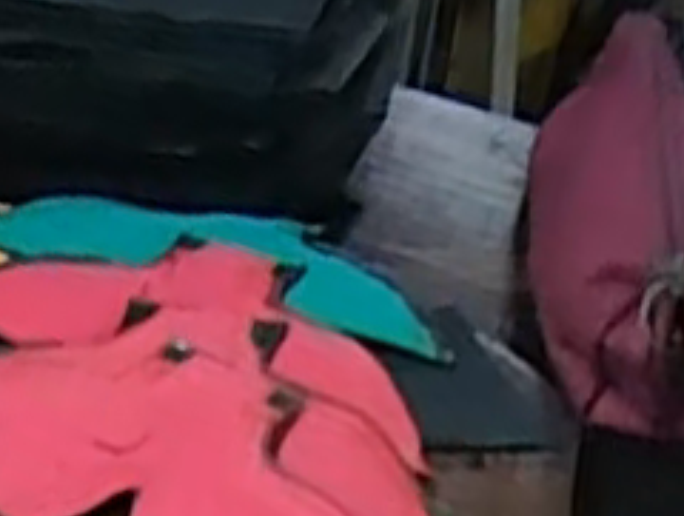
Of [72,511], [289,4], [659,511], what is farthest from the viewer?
[289,4]

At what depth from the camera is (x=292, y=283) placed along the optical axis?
590 mm

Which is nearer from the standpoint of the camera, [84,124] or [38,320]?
[38,320]

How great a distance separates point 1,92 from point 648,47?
250 mm

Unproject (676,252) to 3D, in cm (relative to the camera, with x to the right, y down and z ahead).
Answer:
(10.6, -0.2, 57.4)

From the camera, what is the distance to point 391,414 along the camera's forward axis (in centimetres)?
54.2

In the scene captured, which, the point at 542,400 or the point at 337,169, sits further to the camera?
the point at 337,169

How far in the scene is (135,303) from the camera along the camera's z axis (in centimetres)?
57.1

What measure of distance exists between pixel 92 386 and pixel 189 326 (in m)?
0.05

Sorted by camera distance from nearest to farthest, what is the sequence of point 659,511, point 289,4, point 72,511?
point 72,511 < point 659,511 < point 289,4

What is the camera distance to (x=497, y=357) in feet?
1.95

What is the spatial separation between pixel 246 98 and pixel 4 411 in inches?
6.87

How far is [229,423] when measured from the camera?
1.697 feet

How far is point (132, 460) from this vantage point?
1.648 ft

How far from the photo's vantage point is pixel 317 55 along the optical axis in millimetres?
636

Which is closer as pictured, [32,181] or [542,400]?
[542,400]

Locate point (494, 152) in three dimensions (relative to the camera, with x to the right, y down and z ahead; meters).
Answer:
(0.064, -0.045, 0.752)

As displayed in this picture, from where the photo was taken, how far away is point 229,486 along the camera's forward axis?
502mm

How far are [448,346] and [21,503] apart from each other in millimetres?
157

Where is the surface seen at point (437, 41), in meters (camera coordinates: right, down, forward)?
(0.132, -0.299, 2.437)

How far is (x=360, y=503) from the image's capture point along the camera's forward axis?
0.51 meters

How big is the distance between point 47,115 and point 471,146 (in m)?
0.20

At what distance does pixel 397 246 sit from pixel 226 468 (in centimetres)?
19.4
